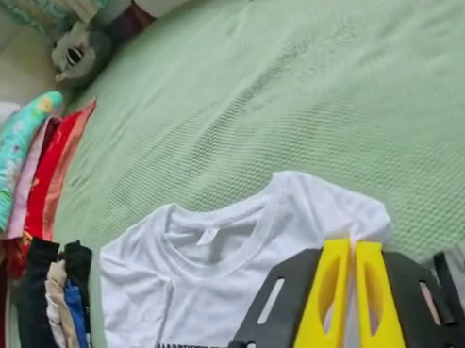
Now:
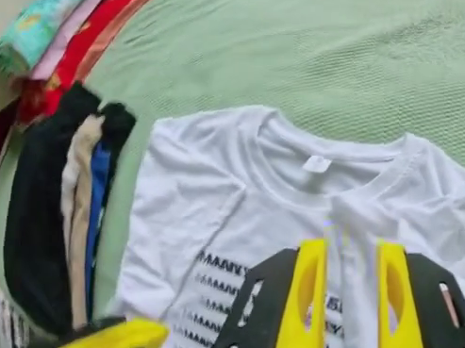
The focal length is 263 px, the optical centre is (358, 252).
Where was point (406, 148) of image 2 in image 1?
[275, 187]
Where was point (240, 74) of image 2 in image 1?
[147, 184]
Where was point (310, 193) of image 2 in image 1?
[214, 264]
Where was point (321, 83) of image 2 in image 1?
[203, 164]
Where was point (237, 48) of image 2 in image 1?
[142, 162]
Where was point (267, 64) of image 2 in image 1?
[164, 166]
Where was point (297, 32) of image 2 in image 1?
[180, 126]
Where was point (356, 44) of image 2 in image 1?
[224, 114]
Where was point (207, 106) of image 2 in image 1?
[132, 221]
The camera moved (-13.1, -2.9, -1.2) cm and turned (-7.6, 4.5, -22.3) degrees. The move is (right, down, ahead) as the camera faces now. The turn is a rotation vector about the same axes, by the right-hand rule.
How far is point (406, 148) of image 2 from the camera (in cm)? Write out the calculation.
Match in image 1: (275, 187)
Lens distortion: too large to triangulate
Estimated depth ≈ 28.9 cm
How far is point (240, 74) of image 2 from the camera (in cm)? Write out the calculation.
Match in image 1: (147, 184)
Lens distortion: too large to triangulate
Estimated depth ≈ 31.7 cm
